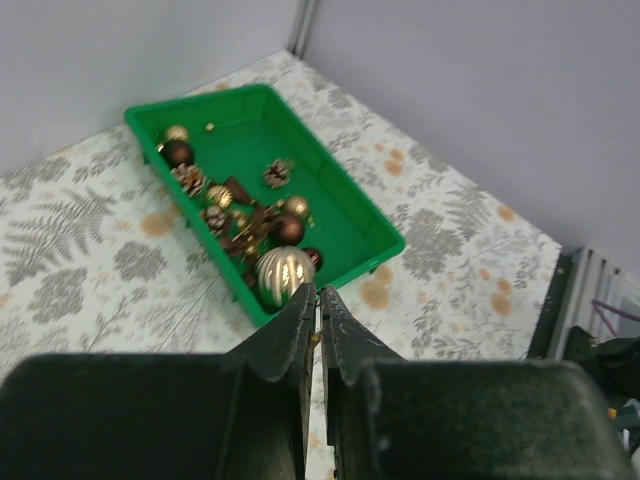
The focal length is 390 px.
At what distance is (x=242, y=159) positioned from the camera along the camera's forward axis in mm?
627

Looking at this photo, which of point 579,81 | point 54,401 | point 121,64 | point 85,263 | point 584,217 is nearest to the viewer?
point 54,401

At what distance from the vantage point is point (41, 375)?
3.3 cm

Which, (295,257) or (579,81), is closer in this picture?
(295,257)

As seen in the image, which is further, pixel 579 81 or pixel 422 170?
pixel 422 170

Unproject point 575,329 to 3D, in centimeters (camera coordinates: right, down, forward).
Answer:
(41.6, 14.1, 63.2)

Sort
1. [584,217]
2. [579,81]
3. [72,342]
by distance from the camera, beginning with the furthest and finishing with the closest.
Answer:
[584,217]
[579,81]
[72,342]

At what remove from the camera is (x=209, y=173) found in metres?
0.591

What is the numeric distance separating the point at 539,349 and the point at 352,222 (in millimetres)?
351

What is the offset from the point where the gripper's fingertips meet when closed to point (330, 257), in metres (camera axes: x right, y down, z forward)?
(0.015, 0.001, 0.422)

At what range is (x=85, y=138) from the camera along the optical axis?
22.29 inches

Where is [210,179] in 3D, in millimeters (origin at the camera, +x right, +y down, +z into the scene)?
(-165, -96, 580)

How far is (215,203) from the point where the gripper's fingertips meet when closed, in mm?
420

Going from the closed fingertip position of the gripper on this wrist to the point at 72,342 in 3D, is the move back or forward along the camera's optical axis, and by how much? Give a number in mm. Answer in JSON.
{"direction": "forward", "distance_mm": 265}

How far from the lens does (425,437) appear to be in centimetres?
3.3

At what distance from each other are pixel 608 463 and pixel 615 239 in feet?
2.907

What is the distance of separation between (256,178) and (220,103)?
0.451 feet

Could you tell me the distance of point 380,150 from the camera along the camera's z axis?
2.464ft

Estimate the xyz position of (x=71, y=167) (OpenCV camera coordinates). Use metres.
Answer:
(-0.345, -0.105, 0.533)

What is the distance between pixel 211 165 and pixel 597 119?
63.0 cm

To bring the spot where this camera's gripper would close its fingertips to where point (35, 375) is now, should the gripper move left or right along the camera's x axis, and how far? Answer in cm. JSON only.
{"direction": "left", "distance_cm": 2.2}

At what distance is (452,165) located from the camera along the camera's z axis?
82.8 cm

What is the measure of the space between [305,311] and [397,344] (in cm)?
44.7

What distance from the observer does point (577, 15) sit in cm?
57.3

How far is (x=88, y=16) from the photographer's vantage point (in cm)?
45.5

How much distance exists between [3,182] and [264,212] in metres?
0.332

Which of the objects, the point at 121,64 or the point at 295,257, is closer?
the point at 295,257
